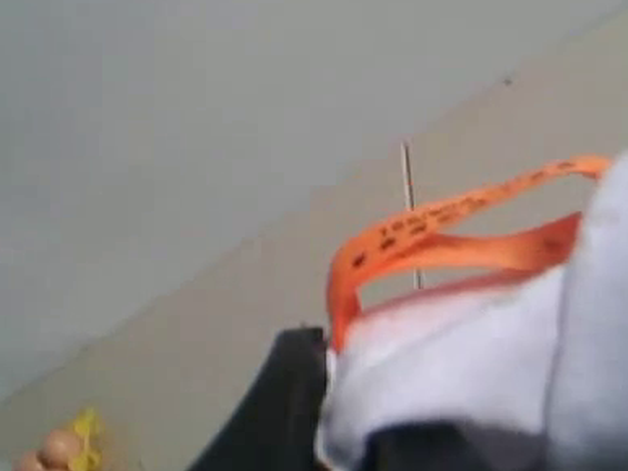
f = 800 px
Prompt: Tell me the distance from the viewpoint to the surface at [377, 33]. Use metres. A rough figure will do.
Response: About 0.66m

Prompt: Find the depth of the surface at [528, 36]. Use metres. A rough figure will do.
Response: About 0.68m

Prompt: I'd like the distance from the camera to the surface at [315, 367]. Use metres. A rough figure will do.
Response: About 0.10m

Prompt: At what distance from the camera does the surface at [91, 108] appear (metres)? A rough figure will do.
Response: About 0.69m

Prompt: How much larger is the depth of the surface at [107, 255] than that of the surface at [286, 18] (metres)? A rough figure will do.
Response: About 0.24m

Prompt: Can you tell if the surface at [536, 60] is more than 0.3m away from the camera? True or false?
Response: True

